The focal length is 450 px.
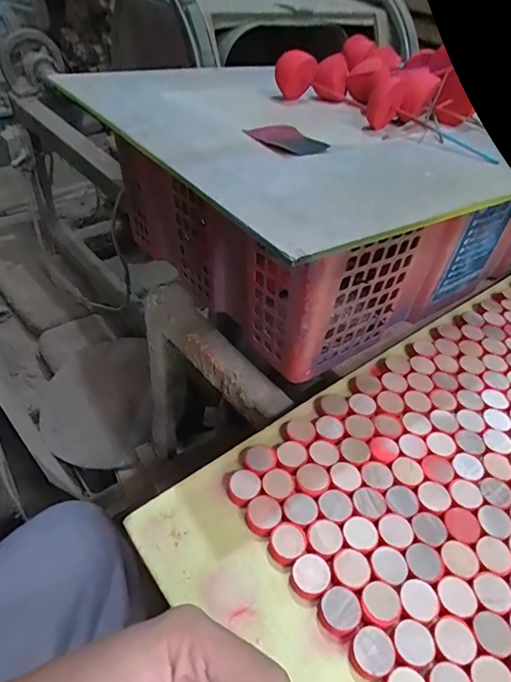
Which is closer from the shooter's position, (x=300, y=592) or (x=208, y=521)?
(x=300, y=592)

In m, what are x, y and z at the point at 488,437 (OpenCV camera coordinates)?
(0.177, 0.073, 0.346)

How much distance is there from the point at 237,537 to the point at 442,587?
0.405 feet

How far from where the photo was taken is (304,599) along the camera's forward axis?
260 millimetres

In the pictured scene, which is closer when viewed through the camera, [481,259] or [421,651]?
[421,651]

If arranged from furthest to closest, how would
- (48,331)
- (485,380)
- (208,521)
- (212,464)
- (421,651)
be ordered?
(48,331) > (485,380) > (212,464) > (208,521) > (421,651)

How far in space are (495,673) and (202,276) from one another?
36.0 centimetres

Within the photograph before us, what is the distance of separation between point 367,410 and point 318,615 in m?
0.15

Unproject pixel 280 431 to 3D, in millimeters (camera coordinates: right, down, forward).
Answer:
(19, 69, 345)

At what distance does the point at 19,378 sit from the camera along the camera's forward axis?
1.12 meters

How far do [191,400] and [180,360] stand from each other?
3.87 inches

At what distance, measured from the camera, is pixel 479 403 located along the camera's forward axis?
372 mm

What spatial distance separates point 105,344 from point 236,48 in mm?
707

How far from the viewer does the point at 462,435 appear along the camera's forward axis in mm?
344

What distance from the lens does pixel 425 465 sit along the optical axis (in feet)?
1.06

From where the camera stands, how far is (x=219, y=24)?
0.58 meters

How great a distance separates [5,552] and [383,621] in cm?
31.0

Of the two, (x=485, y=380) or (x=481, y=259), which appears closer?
(x=485, y=380)

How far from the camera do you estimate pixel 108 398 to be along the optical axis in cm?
101.0

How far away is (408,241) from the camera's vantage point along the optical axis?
34.4cm

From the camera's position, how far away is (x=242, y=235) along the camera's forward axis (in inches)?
13.86

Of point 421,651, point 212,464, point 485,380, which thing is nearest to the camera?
point 421,651

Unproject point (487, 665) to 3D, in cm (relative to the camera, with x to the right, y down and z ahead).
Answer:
(12.1, 16.9, 23.7)
